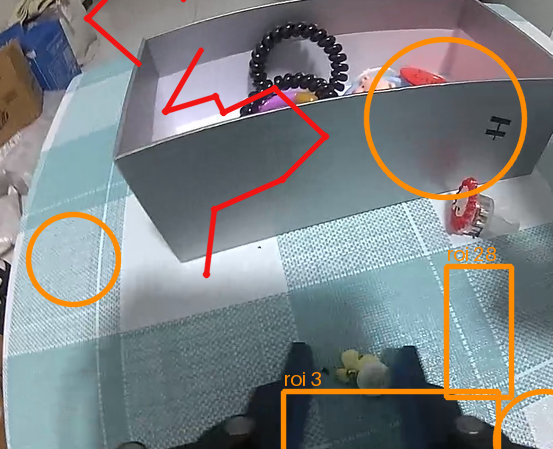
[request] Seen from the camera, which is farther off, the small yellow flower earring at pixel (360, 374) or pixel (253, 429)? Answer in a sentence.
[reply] Between the small yellow flower earring at pixel (360, 374) and pixel (253, 429), the object deeper in the scene is the small yellow flower earring at pixel (360, 374).
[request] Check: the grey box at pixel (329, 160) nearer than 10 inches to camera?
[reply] yep
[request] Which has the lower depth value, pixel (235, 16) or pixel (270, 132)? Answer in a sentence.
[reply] Between pixel (270, 132) and pixel (235, 16), the nearer to the camera turns out to be pixel (270, 132).
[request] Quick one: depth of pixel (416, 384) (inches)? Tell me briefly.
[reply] The range from the camera to pixel (416, 384) is 3.4 inches.
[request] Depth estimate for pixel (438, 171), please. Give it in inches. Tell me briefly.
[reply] In camera coordinates, pixel (438, 171) has a depth of 5.6 inches.
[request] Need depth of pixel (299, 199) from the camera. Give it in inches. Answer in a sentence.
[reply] From where the picture was taken, pixel (299, 199) is about 5.5 inches away.
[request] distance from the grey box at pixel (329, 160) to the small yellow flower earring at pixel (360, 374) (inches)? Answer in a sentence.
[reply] In the real scene, the grey box at pixel (329, 160) and the small yellow flower earring at pixel (360, 374) are separated by 2.9 inches, point to point.
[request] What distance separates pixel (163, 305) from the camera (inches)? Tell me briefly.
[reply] The picture puts pixel (163, 305) at a depth of 5.7 inches.
